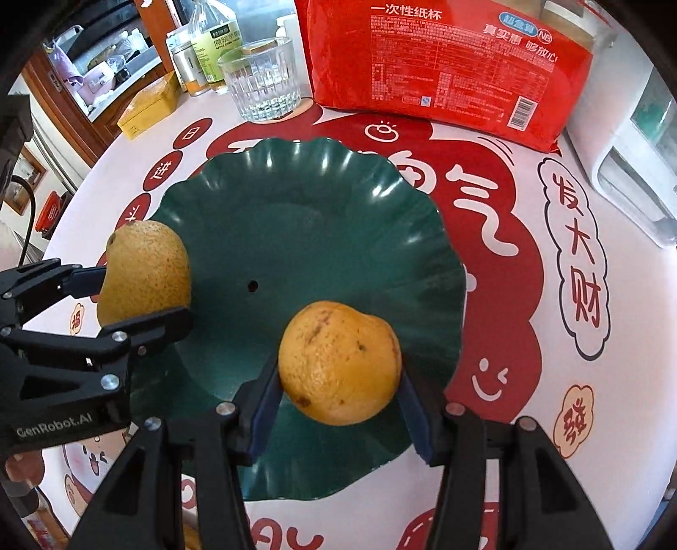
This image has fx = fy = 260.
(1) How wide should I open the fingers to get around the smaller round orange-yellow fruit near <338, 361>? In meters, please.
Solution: 0.050 m
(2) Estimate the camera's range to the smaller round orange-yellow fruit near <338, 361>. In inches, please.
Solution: 3.5 in
